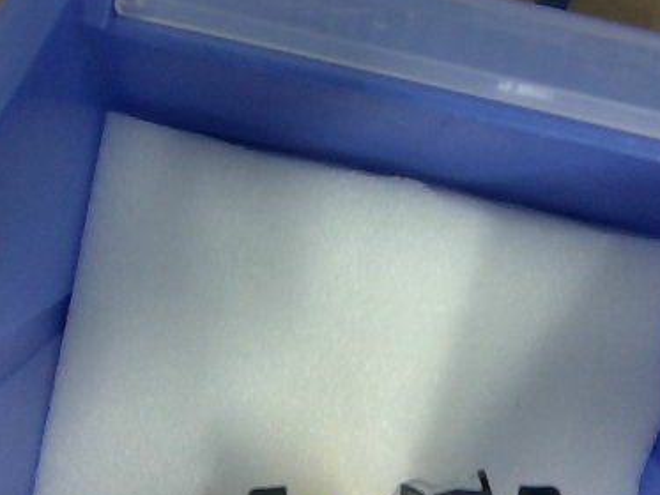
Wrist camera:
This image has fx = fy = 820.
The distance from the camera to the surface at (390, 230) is 9.0 inches.
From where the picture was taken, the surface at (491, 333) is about 9.3 inches away.
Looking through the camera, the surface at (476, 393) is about 9.4 inches away.
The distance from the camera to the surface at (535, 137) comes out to 7.6 inches.
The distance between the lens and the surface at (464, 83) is 7.4 inches.
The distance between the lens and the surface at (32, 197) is 7.2 inches.
